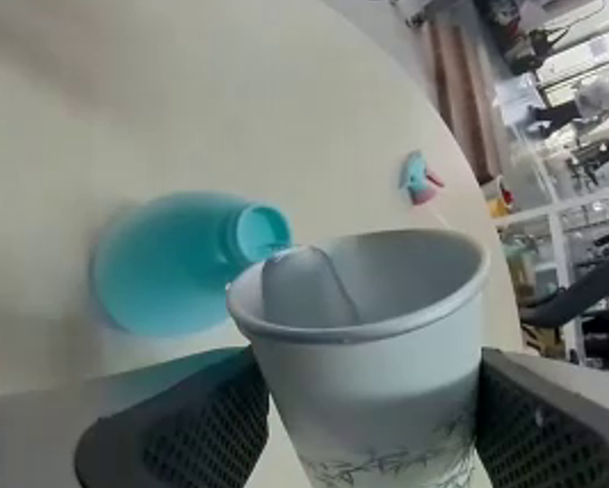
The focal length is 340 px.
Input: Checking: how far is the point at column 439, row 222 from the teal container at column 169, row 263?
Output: 0.43 metres.
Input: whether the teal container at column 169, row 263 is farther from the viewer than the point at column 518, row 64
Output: Nope.
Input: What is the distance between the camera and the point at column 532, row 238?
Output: 1.96 metres.
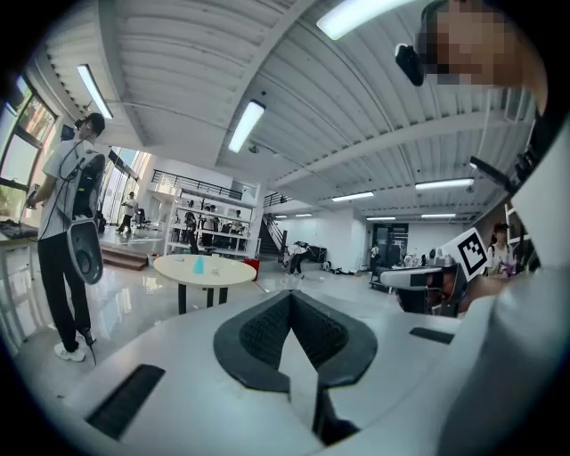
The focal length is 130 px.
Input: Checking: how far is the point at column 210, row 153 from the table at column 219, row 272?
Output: 3.10 metres.
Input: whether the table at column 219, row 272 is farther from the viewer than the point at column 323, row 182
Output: Nope.
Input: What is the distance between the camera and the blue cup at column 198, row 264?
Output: 0.93 metres.
